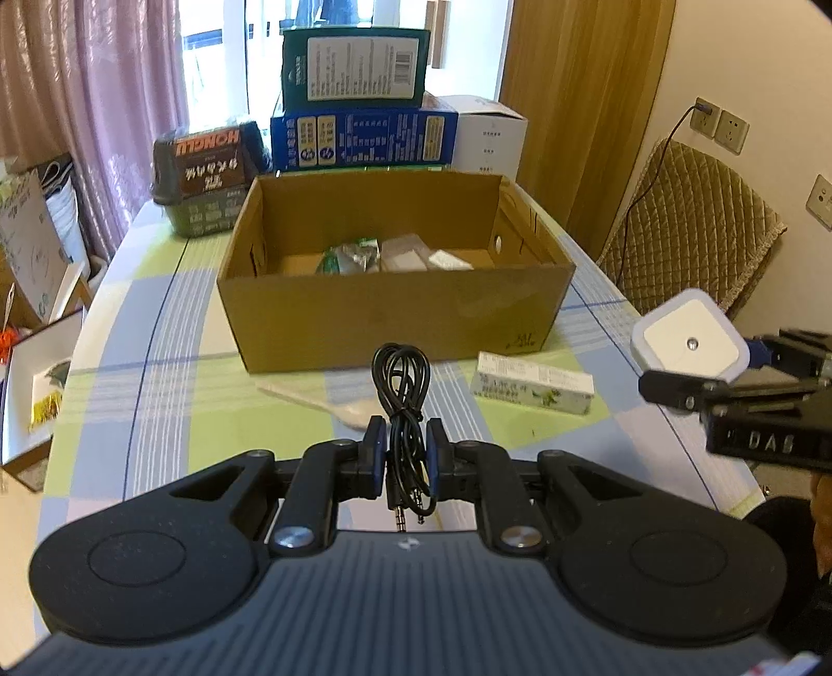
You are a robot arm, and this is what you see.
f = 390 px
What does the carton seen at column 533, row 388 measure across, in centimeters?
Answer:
about 5 centimeters
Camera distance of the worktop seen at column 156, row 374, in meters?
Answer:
about 0.37 meters
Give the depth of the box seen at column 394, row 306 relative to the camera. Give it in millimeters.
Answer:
about 348 millimeters
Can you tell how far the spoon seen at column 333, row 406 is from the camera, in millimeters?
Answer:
about 372 millimeters
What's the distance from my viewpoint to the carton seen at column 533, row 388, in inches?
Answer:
about 15 inches
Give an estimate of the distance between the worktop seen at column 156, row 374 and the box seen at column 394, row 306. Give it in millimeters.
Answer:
about 285 millimeters
